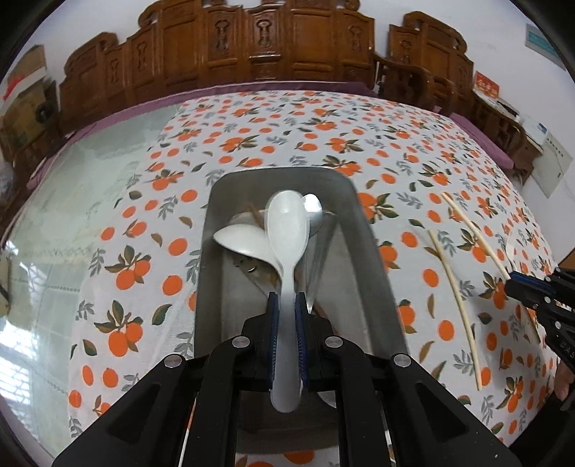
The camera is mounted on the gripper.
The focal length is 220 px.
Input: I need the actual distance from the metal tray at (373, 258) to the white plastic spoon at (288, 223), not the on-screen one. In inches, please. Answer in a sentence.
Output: As the crow flies, the metal tray at (373, 258) to the white plastic spoon at (288, 223) is 2.7 in.
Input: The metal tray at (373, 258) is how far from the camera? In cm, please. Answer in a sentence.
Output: The distance between the lens and the metal tray at (373, 258) is 15.1 cm.
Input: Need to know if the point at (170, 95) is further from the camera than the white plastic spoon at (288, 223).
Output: yep
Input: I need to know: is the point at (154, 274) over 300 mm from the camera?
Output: nope
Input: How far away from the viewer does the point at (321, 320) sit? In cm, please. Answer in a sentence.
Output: In this image, the depth of the point at (321, 320) is roughly 9.5 cm.
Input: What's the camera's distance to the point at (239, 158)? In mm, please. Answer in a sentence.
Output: Measured from the camera, the point at (239, 158) is 291 mm away.
